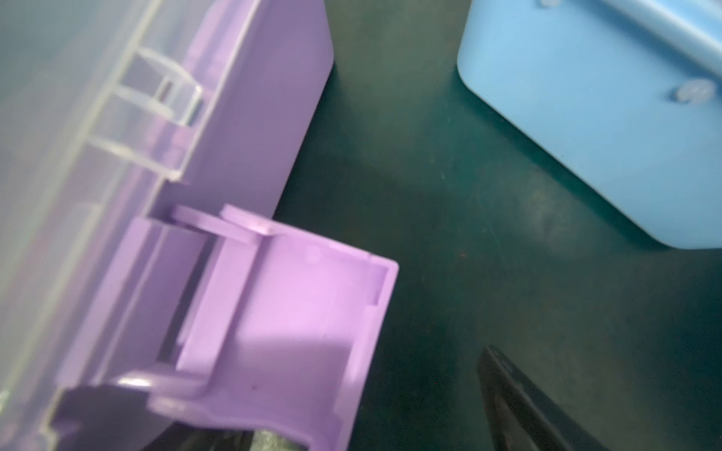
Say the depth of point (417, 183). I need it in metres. 0.131
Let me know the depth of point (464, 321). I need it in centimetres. 11.6
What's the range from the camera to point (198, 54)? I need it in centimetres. 6.3
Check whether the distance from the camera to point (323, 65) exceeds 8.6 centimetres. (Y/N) Y
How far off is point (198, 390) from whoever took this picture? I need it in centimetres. 5.7
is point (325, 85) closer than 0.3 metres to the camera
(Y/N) Y
